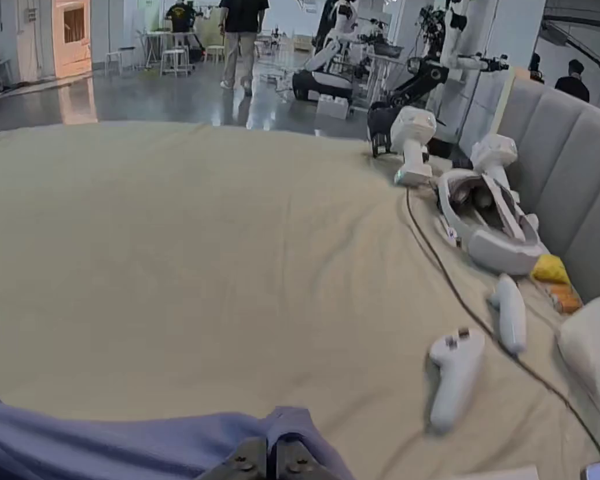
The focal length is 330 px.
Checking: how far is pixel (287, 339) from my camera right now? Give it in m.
Maybe 0.343 meters.
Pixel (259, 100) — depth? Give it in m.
It's about 3.611 meters away.
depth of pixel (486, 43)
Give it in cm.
Depth: 251.7 centimeters.
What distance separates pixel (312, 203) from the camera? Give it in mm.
I'd estimate 605 millimeters.
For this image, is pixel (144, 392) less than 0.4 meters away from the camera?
Yes.
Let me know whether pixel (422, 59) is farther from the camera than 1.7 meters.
Yes.
